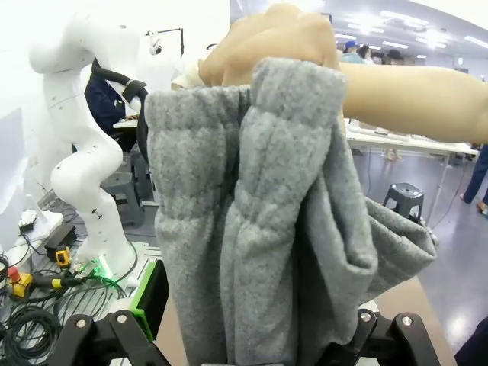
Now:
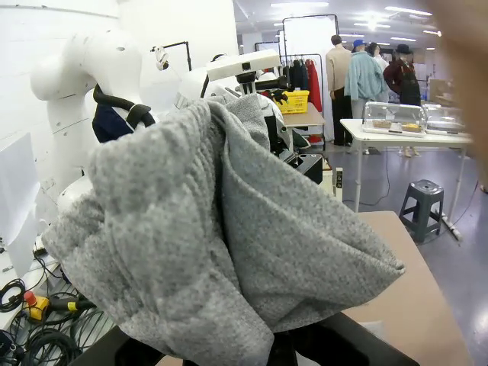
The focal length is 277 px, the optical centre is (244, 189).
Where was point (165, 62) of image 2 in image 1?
[159, 47]
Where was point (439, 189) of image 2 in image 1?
[419, 193]
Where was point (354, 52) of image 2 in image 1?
[346, 53]
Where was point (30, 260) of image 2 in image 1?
[16, 235]
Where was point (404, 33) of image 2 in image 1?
[396, 39]
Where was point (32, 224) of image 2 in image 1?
[19, 198]
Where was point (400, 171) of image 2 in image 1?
[382, 173]
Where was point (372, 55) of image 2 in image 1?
[363, 57]
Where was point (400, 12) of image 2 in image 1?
[394, 18]
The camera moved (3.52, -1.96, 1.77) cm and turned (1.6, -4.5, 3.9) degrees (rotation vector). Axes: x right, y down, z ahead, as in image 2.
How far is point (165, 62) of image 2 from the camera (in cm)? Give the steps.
Match in image 1: (159, 47)
Lens distortion: too large to triangulate
Depth by eye ≈ 230.7 cm
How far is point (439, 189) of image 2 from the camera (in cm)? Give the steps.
Match in image 1: (419, 193)
Lens distortion: too large to triangulate
Depth by eye ≈ 179.2 cm
